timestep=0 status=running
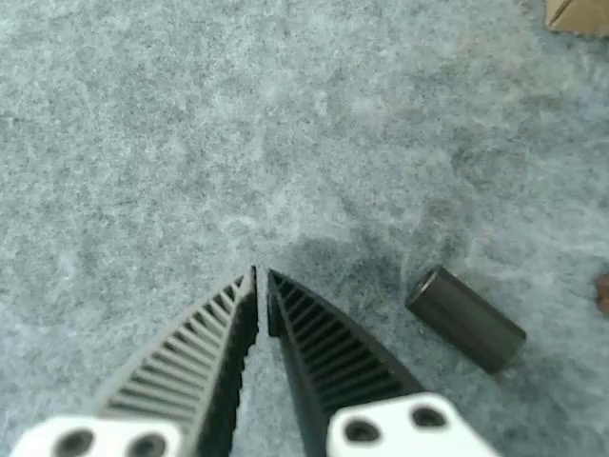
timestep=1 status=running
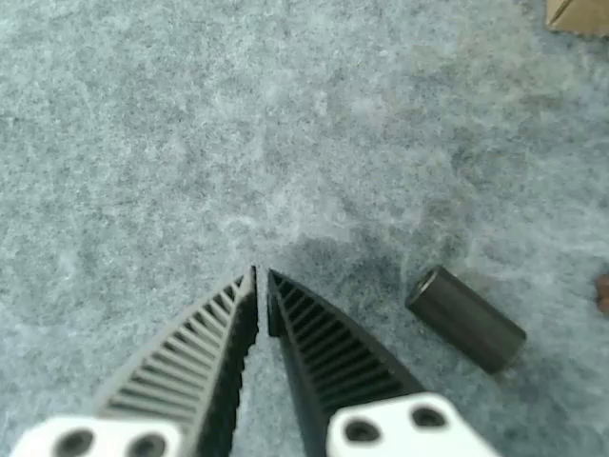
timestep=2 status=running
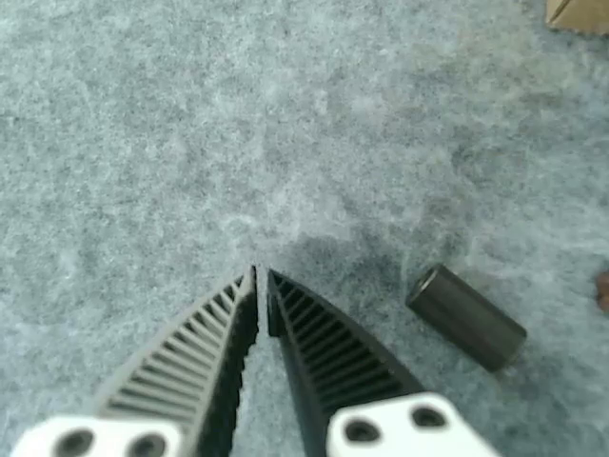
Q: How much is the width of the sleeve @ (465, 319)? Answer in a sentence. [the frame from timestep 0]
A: The sleeve @ (465, 319) has a width of 0.6 inches.
